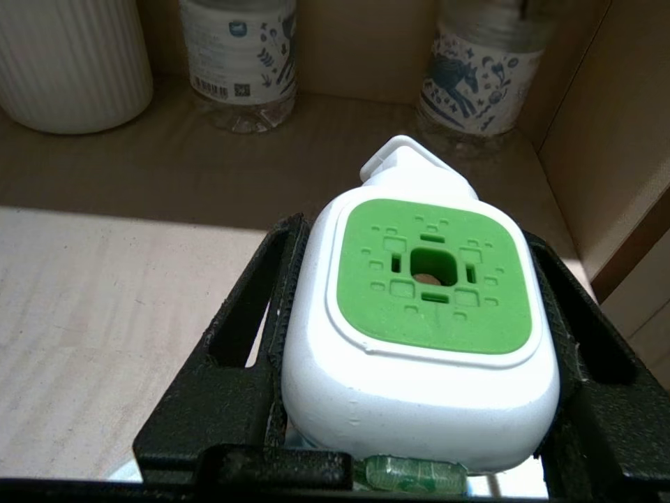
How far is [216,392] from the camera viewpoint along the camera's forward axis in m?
0.073

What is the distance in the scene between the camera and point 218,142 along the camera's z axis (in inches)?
12.17

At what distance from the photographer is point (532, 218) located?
0.277 m

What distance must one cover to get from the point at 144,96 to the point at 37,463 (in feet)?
0.764

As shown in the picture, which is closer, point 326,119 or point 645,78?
point 645,78

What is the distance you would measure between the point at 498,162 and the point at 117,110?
0.847 ft

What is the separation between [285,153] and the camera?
30.5 cm

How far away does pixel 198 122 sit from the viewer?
0.322m

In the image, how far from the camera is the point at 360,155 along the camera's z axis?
0.308 metres

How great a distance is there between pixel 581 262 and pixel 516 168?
0.088m

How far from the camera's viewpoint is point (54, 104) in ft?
0.934

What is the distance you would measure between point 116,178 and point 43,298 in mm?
88

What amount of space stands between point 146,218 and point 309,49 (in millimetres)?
174

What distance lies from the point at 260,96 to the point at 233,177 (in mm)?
56

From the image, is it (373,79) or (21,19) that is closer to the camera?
(21,19)

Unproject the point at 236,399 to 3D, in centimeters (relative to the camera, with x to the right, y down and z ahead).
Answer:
(-1.5, 2.3, 7.3)

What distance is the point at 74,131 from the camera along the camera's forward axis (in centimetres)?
29.8

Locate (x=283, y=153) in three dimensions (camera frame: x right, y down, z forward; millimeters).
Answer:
(-33, -65, 305)

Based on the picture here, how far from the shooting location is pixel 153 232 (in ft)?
0.823

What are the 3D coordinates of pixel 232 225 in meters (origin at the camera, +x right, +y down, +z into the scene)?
(-0.056, -0.014, 0.258)

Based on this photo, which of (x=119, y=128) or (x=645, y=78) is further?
(x=119, y=128)
